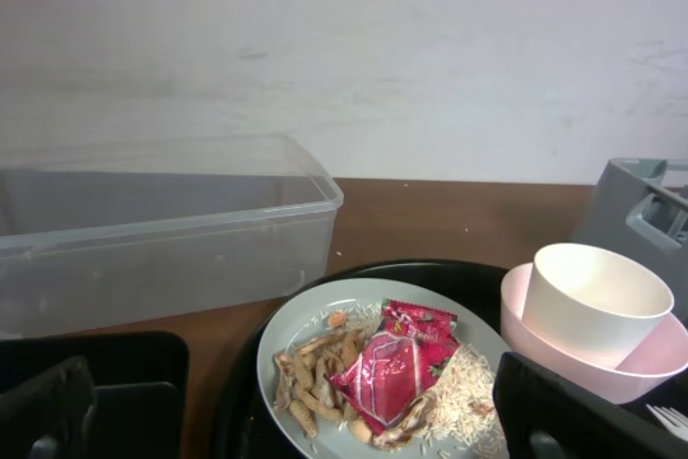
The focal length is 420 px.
the round white plate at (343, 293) left-right offset from the jaws - right: 4.0cm
fingertip plane to the white cup - 13.2cm
the white cup side-to-side offset from the jaws - right: 18.0cm
